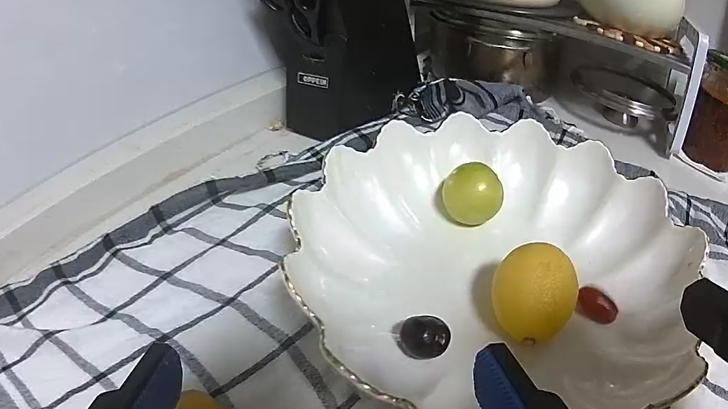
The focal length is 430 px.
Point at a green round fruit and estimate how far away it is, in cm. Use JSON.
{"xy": [471, 193], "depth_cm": 31.0}
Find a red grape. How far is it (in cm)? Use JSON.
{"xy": [597, 305], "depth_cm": 24.6}
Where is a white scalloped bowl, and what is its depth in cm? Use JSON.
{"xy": [375, 248], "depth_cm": 31.3}
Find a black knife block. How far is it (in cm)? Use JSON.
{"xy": [340, 31], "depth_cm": 38.6}
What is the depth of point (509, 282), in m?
0.23
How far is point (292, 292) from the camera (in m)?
0.21
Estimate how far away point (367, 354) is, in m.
0.23
